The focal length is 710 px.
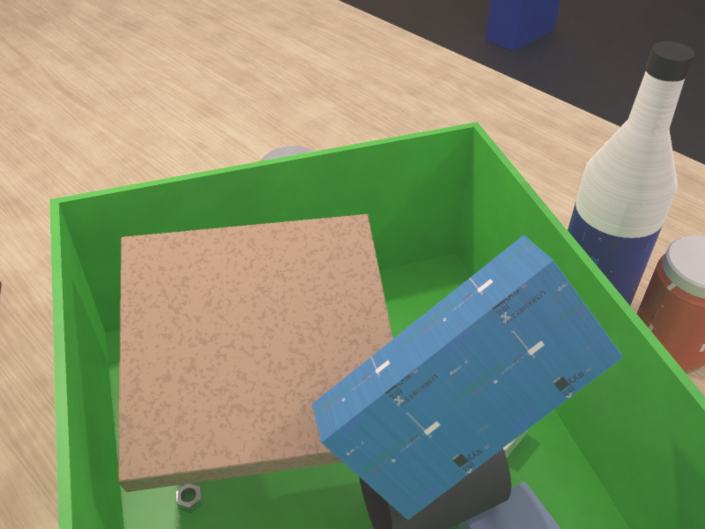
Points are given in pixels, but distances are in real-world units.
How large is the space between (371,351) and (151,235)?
196mm

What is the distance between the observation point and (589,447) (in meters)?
0.606

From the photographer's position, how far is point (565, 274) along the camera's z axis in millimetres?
582

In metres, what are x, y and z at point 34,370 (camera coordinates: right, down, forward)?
(-0.307, 0.102, 0.686)

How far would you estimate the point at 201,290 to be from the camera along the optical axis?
0.535 m

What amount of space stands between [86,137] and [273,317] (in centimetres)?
58.3

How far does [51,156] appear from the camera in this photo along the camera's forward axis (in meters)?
0.943

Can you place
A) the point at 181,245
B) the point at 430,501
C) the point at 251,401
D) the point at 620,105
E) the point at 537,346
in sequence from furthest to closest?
1. the point at 620,105
2. the point at 181,245
3. the point at 251,401
4. the point at 430,501
5. the point at 537,346

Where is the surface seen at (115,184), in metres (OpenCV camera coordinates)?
(-0.299, -0.101, 0.899)

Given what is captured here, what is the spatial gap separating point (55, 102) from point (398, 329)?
25.66 inches

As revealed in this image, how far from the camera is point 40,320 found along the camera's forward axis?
2.404 ft

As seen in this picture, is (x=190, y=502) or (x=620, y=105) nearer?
(x=190, y=502)

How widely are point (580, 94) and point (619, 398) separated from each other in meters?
2.441

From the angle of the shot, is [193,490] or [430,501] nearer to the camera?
[430,501]

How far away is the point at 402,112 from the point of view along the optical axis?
40.37 inches

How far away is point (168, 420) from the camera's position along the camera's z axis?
0.481 metres

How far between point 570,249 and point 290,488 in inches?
11.89

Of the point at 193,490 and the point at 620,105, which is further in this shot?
the point at 620,105

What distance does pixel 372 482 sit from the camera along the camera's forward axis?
438 millimetres

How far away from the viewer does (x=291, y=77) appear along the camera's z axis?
1.098 metres

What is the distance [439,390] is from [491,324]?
50 millimetres

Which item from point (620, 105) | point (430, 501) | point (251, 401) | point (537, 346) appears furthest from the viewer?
point (620, 105)

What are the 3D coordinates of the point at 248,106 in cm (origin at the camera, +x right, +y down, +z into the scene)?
(-15.1, -23.1, 103.6)
